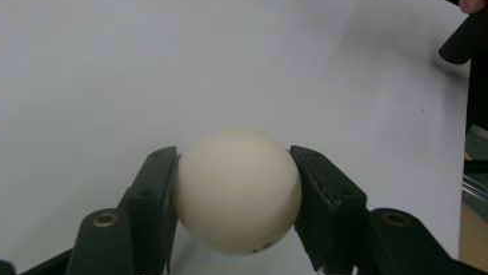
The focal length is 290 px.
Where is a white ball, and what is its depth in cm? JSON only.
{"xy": [238, 188], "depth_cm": 6.9}
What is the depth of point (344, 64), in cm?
23.8
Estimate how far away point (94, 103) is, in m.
0.167
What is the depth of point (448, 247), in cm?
16.4
